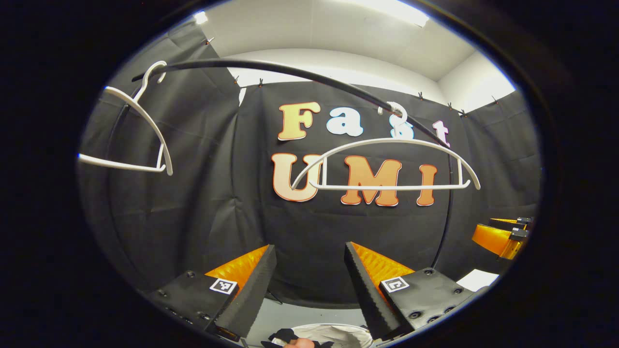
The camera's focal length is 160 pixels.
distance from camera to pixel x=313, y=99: 97 cm
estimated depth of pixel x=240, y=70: 101 cm
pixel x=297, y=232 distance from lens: 87 cm
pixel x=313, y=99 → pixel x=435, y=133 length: 95 cm
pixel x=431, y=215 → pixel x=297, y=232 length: 86 cm
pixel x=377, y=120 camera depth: 88 cm
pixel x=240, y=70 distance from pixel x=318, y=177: 133 cm
